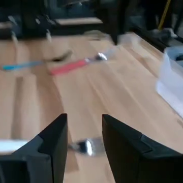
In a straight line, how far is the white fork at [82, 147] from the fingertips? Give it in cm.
13.6 centimeters
